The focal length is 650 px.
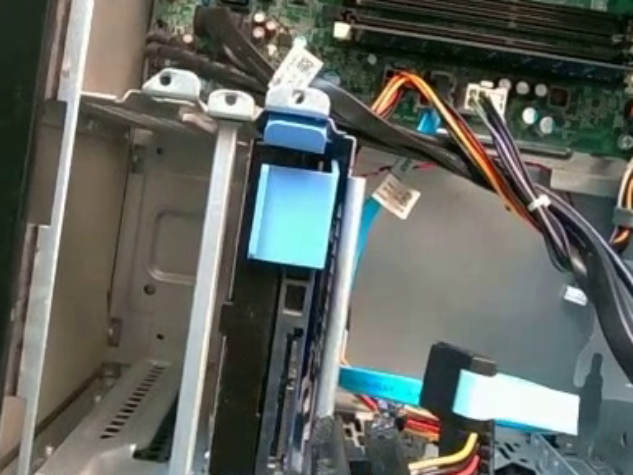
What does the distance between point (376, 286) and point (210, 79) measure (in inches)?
5.55

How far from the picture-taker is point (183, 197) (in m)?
0.33

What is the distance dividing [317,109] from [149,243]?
0.595 feet

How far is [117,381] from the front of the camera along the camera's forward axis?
0.952 feet

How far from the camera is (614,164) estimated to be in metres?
0.33

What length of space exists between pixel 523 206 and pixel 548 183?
7.5cm

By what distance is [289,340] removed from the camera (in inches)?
7.27

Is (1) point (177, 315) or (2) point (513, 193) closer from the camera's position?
(2) point (513, 193)

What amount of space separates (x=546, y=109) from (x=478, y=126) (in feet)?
0.11

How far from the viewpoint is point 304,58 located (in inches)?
9.34

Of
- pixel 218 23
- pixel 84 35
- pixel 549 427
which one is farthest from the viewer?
pixel 218 23

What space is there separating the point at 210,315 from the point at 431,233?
0.18 m

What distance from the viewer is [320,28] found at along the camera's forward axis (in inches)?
12.11

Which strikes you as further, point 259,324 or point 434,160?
point 434,160

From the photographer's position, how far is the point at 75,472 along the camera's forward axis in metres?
0.20

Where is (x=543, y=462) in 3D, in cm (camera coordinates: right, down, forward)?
(10.5, 10.4, 31.0)

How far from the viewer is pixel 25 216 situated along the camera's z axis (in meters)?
0.16

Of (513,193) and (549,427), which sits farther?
(513,193)

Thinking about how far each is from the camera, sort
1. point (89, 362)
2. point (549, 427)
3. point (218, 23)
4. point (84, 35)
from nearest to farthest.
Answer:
point (549, 427)
point (84, 35)
point (218, 23)
point (89, 362)

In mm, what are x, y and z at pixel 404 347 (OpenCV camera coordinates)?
(46, 57, 345)

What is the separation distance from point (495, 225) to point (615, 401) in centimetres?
10.2

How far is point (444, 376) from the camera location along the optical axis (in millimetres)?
129

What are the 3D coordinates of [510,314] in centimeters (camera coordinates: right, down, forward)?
(10.1, 4.0, 34.5)
